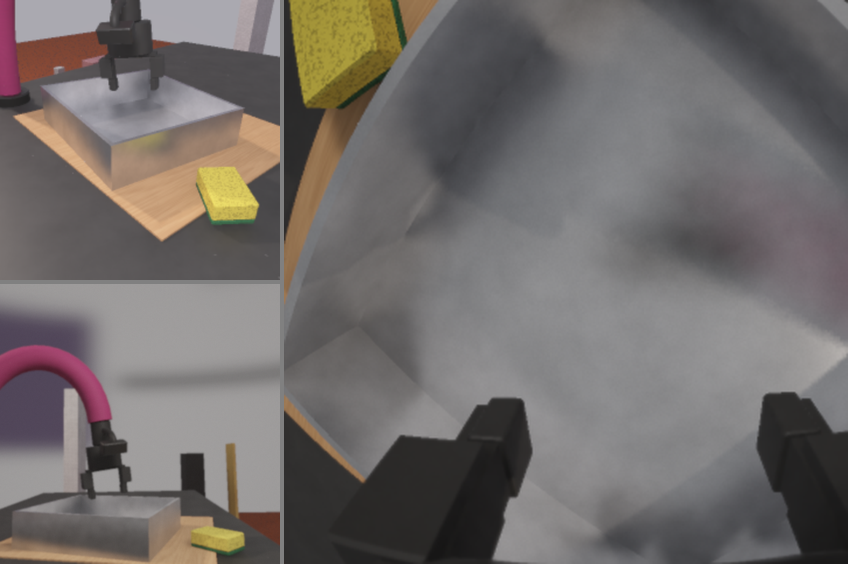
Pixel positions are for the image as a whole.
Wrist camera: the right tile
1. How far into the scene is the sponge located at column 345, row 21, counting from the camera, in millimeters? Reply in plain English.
The photo places the sponge located at column 345, row 21 at a depth of 163 mm.
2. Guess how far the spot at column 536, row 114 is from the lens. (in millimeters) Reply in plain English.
The distance between the lens and the spot at column 536, row 114 is 178 mm.
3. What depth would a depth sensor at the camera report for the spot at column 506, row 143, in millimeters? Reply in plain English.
The camera depth at the spot at column 506, row 143 is 186 mm.
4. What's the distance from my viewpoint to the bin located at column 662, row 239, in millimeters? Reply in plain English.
The estimated depth of the bin located at column 662, row 239 from the camera is 178 mm.
